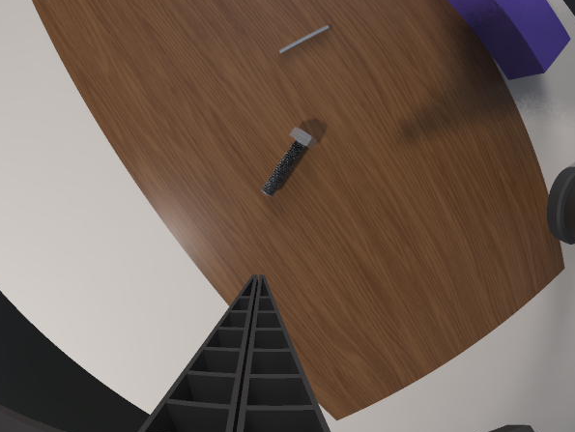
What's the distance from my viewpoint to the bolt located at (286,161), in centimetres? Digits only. 24.7
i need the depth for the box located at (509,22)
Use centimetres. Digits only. 17.8
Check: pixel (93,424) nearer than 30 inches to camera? No.
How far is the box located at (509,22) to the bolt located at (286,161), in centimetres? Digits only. 22.9
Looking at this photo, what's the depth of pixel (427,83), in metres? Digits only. 0.243
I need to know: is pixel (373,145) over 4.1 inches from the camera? Yes.
